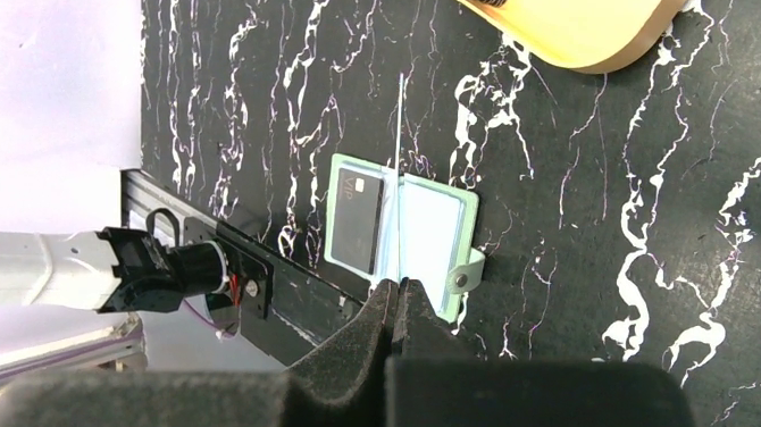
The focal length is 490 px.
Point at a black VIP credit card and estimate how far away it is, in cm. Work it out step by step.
Pixel: (354, 232)
Edge pixels: (351, 266), (362, 173)
Apparent size = sqrt((362 - 351)^2 + (266 - 173)^2) = 94 px
Real size: about 8.5 cm
Distance = focal length * real size / apparent size = 490 * 8.5 / 94 = 44.3 cm
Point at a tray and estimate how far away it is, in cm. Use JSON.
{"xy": [592, 5], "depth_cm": 28.9}
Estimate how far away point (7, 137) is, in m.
0.652
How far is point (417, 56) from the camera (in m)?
0.384
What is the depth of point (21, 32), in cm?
62.8
